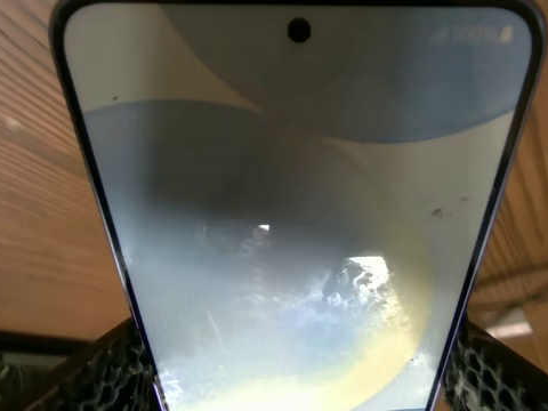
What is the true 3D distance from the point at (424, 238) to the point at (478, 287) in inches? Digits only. 14
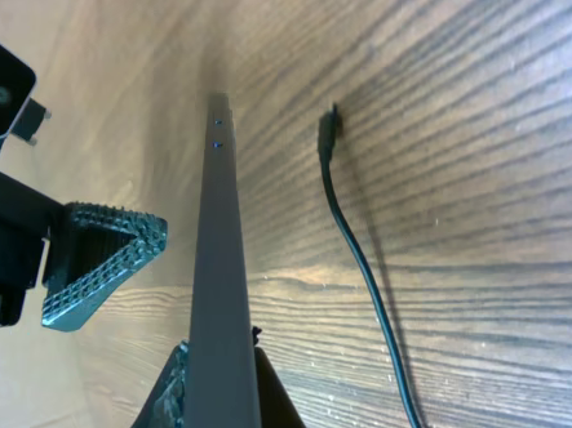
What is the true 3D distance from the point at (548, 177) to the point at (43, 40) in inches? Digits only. 25
